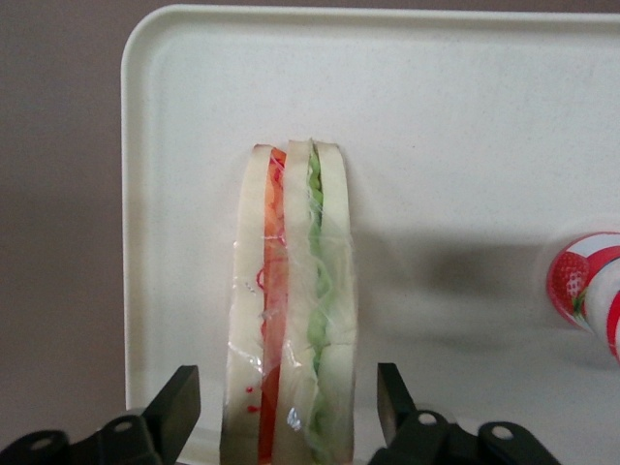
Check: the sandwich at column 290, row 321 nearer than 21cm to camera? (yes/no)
yes
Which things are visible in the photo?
Tray, wrapped sandwich, red-and-white strawberry-patterned item, black gripper fingers
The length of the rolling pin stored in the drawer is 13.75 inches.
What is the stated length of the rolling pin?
13.75 inches
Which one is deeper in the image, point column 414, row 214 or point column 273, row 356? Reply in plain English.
Point column 414, row 214.
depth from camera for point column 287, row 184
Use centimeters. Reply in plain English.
Maybe 15.1cm.
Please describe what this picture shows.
A wrapped sandwich with red and green fillings lies on a pale tray between the black fingers of a gripper, with a red-and-white item bearing a strawberry picture at the right edge.
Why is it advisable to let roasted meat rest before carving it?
Resting helps the meat retain more of its juices when it is carved.
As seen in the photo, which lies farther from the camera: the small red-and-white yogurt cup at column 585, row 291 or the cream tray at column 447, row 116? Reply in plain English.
The cream tray is more distant.
